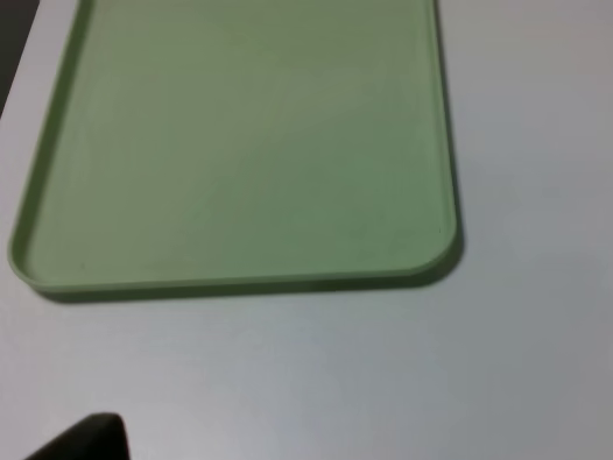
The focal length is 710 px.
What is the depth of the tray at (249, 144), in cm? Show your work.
Actual span ~ 27.6 cm
Opposite edges: (38, 147), (448, 141)
Apparent span = sqrt((448 - 38)**2 + (147 - 141)**2) = 410 px
Distance from the camera = focal length * actual span / apparent span = 710 * 27.6 / 410 = 47.8 cm
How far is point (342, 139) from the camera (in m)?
0.47
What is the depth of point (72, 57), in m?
0.53
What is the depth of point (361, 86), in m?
0.50
